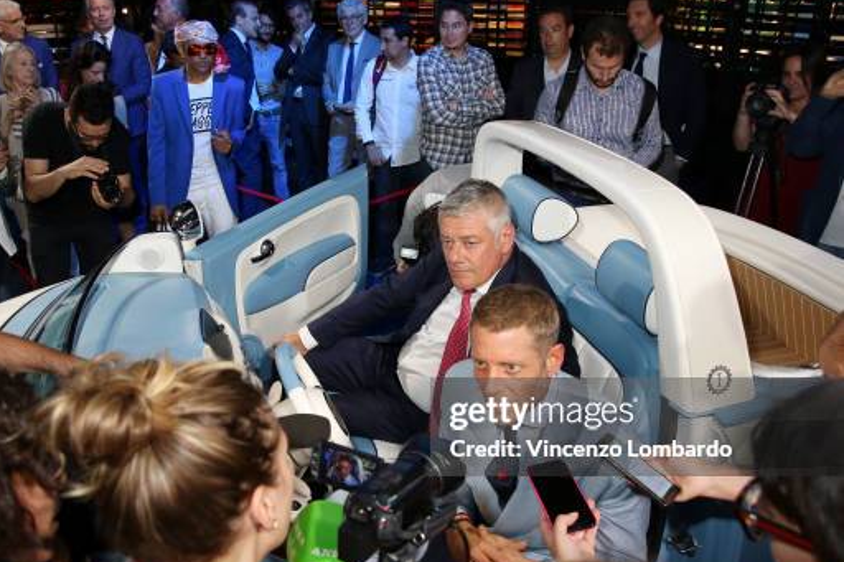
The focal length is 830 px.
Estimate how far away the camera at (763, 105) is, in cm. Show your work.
Edges: (755, 84), (770, 125)
True size ≈ 22.6 cm
Size in pixels = sqrt((770 - 755)^2 + (125 - 84)^2) = 44 px
Depth = focal length * true size / size in pixels = 830 * 22.6 / 44 = 426.3 cm
